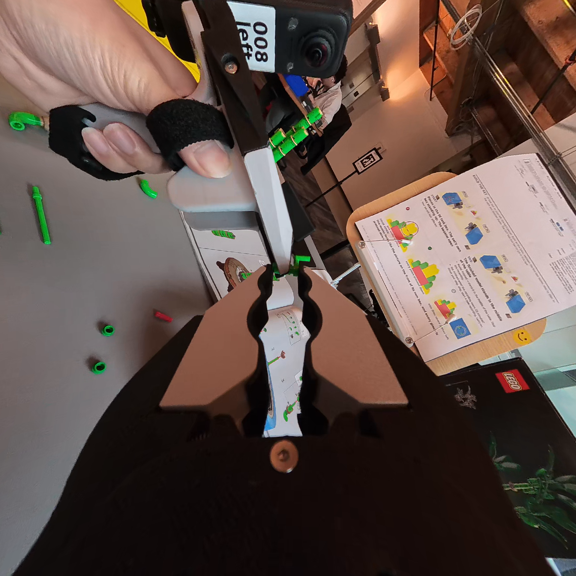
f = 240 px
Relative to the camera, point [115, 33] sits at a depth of 10.6 centimeters.
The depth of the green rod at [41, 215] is 17.7 centimeters.
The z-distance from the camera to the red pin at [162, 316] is 21.9 centimeters.
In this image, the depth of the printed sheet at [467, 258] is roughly 43.0 centimeters.
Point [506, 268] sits 41.7 centimeters from the camera.
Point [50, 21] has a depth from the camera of 9.9 centimeters.
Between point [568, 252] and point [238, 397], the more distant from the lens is point [568, 252].
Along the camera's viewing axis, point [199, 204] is 12.8 centimeters out.
